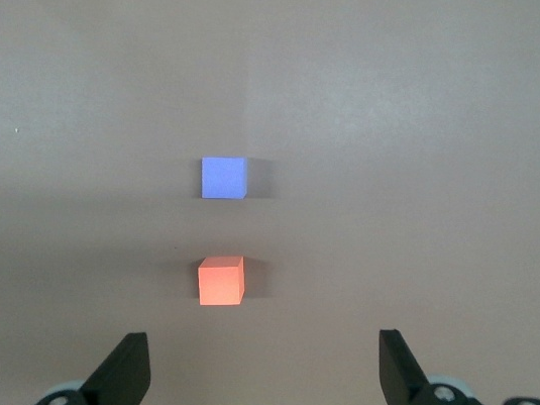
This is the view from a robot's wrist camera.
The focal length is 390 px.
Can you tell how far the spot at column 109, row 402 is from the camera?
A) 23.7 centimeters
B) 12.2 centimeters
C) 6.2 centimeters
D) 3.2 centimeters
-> B
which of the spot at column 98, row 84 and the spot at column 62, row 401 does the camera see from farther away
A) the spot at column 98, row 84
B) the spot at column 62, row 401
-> A
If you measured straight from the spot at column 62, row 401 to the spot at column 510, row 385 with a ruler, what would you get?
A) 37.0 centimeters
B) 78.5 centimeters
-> B
